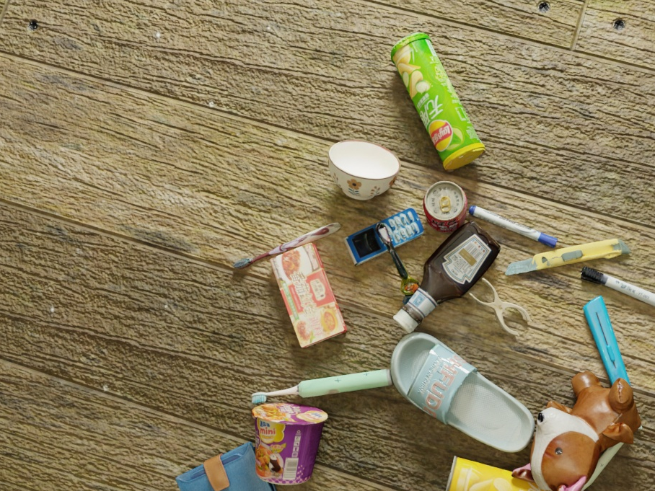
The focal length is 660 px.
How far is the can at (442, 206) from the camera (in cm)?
101.6
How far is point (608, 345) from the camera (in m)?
0.995
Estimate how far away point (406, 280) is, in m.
1.021
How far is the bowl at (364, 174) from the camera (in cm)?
104.0
